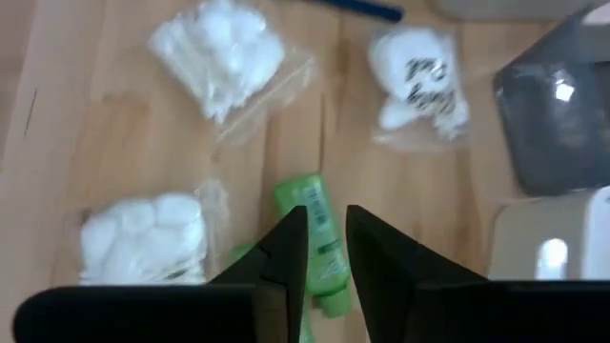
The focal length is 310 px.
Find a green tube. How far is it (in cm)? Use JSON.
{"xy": [301, 191], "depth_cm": 21.5}
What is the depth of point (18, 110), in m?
0.215
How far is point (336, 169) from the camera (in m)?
0.249
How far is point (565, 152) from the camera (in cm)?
28.6
